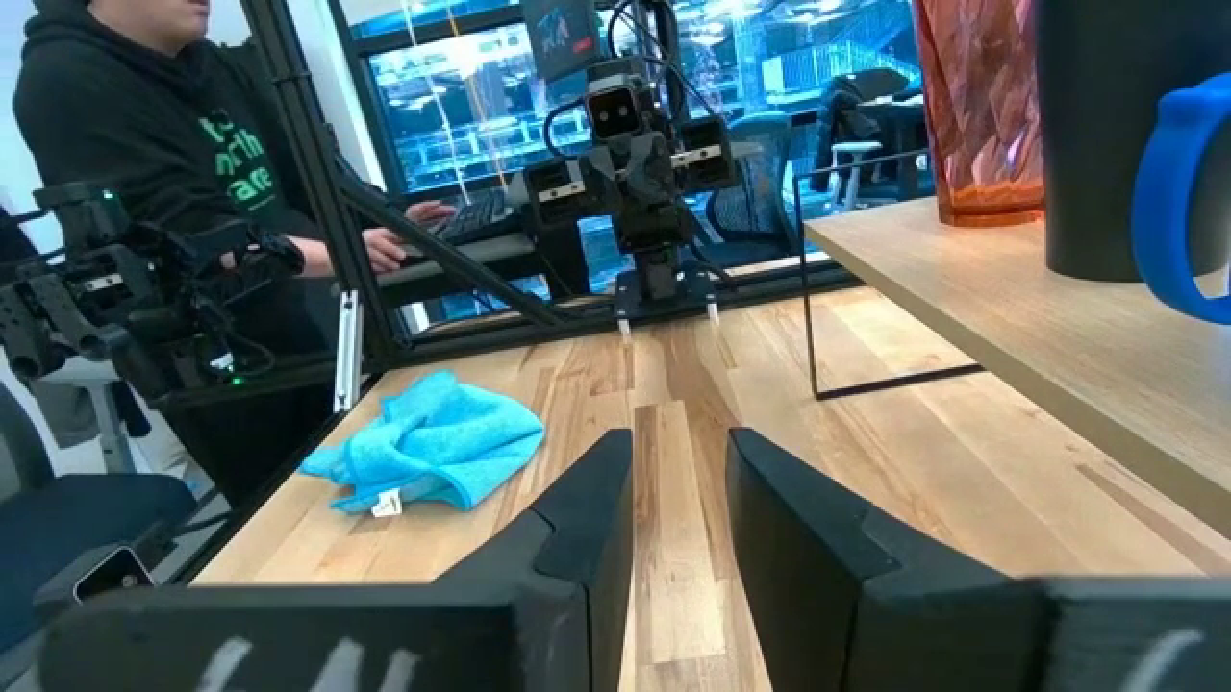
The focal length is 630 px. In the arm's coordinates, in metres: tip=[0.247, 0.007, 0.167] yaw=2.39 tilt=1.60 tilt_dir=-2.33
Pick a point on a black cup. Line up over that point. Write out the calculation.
Black cup: at (1126, 49)
Going straight down, the gripper lands: below the picture
Gap right in the picture ~ 0.174 m
Gap up in the picture ~ 0.142 m
Picture right, in the arm's axes = (cos(yaw), sin(yaw)) = (cos(2.39), sin(2.39)) = (-0.731, 0.683)
Picture up, in the arm's axes = (-sin(yaw), cos(yaw)) = (-0.683, -0.731)
Move = gap right * picture right + gap up * picture up = 0.174 * (-0.731, 0.683) + 0.142 * (-0.683, -0.731) = (-0.224, 0.015) m
Goal = tip + move = (0.247, 0.007) + (-0.224, 0.015) = (0.023, 0.022) m
Distance to move = sqrt((-0.224)**2 + 0.015**2) = 0.225 m
Lined up before moving (within 0.02 m)? 0.225 >= 0.02, so no
